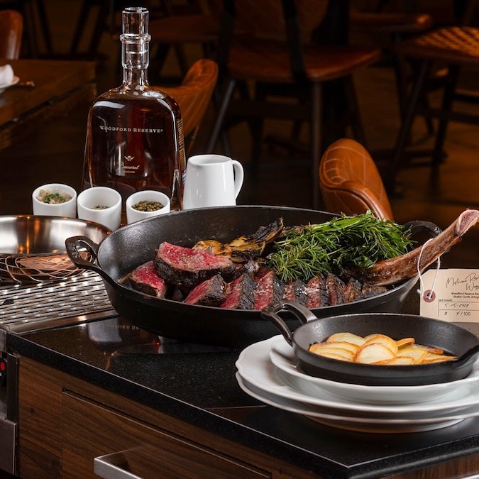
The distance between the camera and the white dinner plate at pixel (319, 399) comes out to 1.62 m.
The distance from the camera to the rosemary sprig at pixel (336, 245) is 1.98 m.
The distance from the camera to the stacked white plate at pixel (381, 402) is 1.61 m.
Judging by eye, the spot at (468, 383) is 1.63 m from the camera.
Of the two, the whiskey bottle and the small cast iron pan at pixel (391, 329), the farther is the whiskey bottle.
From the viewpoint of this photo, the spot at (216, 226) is 2.13 m away.
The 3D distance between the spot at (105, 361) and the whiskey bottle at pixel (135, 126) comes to 0.56 m.
